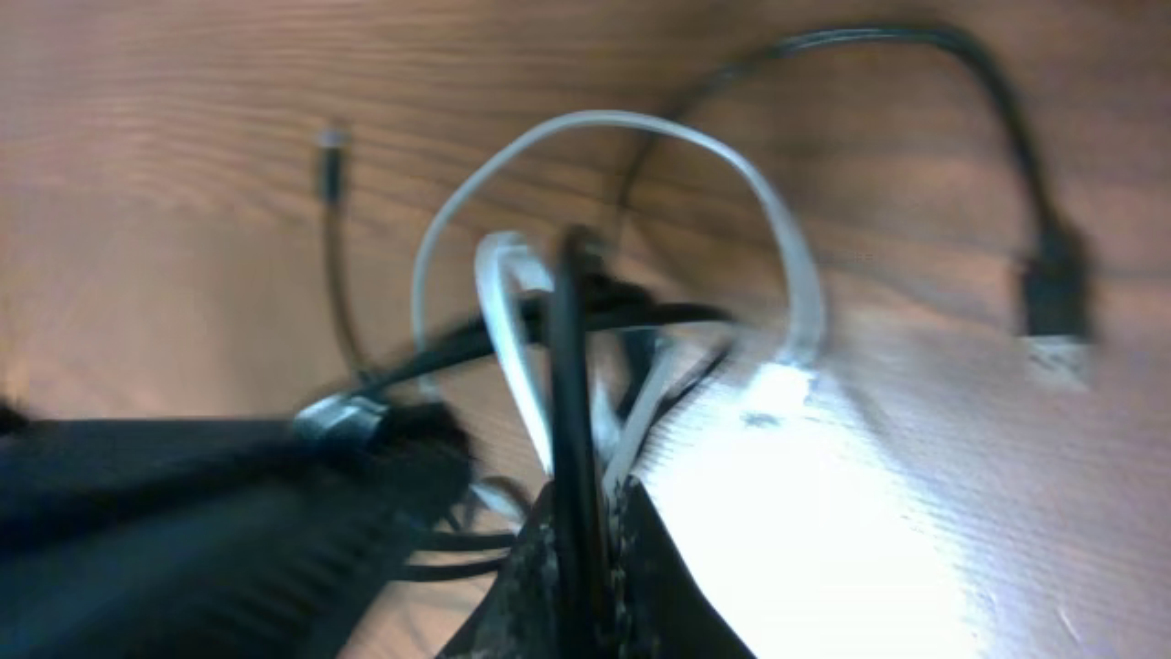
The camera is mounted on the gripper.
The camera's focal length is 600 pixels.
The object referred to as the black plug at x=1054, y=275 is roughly 1.8 inches long.
